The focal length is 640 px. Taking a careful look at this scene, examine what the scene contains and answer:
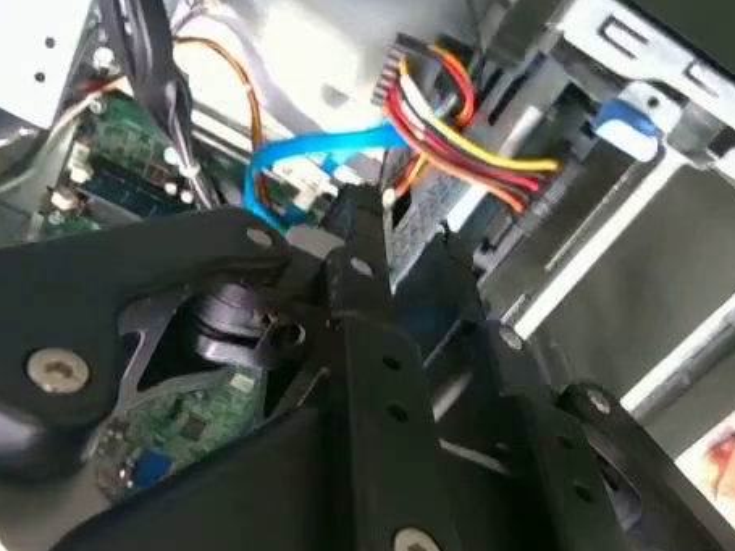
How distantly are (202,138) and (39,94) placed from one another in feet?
0.558

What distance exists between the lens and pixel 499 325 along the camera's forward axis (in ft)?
0.414

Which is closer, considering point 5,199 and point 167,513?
point 167,513

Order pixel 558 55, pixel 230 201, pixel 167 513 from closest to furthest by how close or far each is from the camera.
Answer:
pixel 167 513 → pixel 558 55 → pixel 230 201

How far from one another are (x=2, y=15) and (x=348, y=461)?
0.495 ft

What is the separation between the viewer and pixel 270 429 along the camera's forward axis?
79mm

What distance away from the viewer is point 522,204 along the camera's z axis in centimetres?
18.2

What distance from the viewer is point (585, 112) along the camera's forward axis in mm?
175

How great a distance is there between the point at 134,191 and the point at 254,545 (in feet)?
0.964

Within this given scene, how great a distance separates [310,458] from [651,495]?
5.8 centimetres

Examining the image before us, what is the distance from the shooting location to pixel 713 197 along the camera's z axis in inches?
9.58

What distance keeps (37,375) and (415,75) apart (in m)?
0.151

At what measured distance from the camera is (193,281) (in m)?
0.093

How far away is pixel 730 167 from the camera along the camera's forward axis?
17.7 centimetres

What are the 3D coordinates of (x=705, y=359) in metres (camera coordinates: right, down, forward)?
(0.102, 0.025, 0.194)

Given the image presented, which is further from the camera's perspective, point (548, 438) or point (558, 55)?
point (558, 55)

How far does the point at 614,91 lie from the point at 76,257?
0.462ft

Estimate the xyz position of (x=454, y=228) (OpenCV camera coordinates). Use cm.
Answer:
(2.7, -1.5, 20.0)

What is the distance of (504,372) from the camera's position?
11.1 centimetres

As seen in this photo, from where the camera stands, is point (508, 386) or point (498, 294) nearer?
point (508, 386)

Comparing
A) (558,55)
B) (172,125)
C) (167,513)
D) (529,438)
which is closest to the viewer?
(167,513)

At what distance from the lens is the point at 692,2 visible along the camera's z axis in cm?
14.1

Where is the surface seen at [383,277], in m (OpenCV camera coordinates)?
(0.003, 0.000, 0.119)
